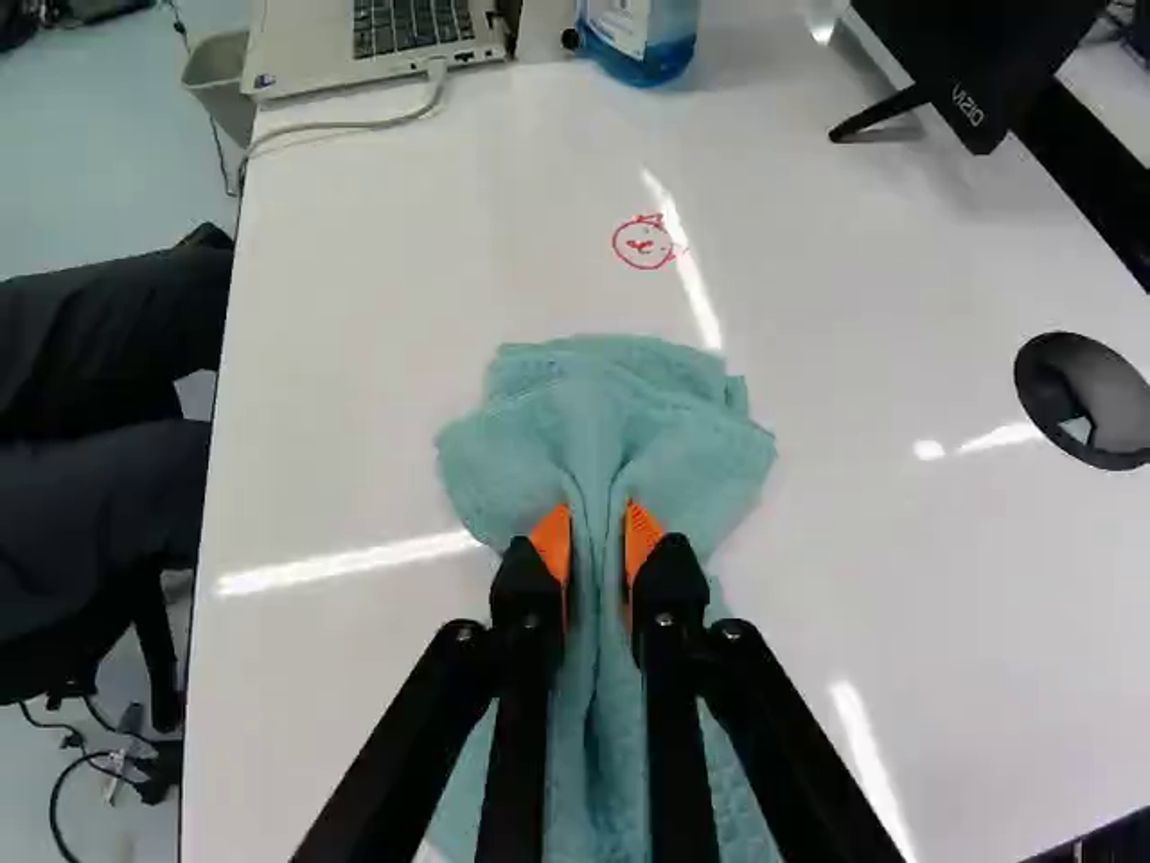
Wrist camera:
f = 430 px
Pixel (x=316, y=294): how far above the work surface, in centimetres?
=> 0.0 cm
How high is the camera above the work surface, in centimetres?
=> 22.0 cm
